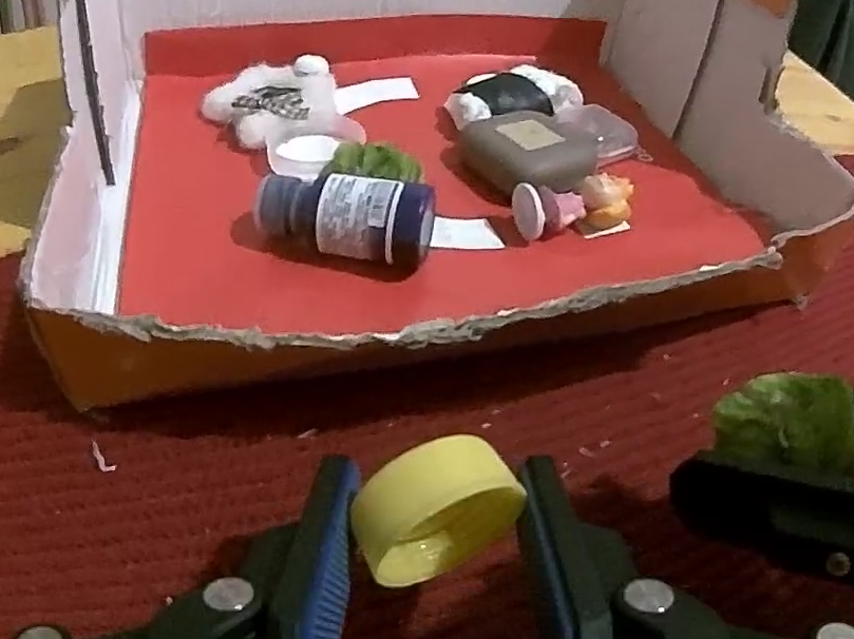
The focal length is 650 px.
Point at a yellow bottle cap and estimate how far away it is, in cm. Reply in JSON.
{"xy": [444, 500], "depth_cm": 9.5}
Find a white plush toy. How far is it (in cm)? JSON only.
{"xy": [268, 95], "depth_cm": 26.7}
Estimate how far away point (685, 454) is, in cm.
18.4
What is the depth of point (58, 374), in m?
0.150
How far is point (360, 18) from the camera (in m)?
0.304
